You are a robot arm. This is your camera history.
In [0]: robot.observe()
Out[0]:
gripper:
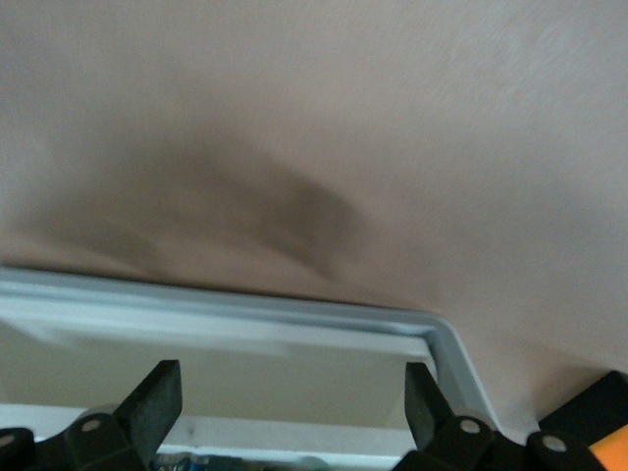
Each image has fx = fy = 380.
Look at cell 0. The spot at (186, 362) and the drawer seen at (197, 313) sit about 3cm from each other.
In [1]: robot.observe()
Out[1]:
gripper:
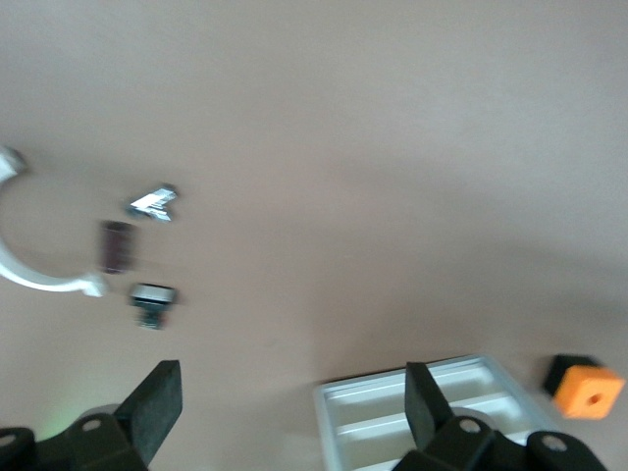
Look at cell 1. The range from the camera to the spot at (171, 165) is 46cm.
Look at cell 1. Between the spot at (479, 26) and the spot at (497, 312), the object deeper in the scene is the spot at (497, 312).
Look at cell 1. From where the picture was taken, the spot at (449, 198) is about 52cm away.
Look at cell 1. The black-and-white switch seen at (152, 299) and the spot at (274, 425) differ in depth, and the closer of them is the black-and-white switch seen at (152, 299).
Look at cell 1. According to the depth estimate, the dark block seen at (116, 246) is 46cm from the camera.
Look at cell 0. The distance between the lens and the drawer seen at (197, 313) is 20cm.
